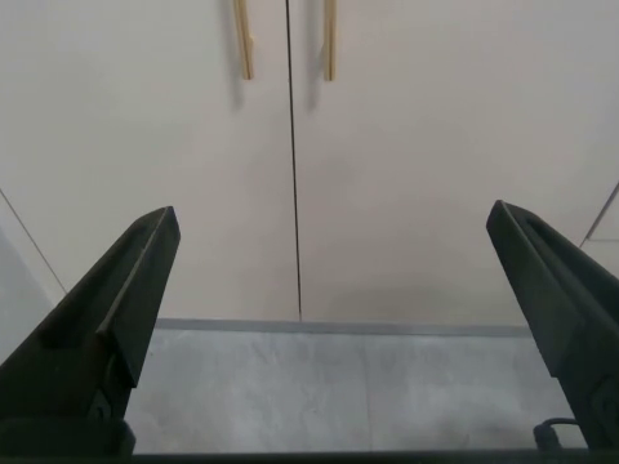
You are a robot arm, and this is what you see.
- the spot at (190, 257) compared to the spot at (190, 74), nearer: spot at (190, 74)
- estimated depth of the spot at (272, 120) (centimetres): 42.4
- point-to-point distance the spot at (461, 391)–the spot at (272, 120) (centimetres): 53.1
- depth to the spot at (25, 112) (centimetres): 43.0
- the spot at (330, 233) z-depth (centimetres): 52.5
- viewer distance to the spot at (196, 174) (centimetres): 47.2
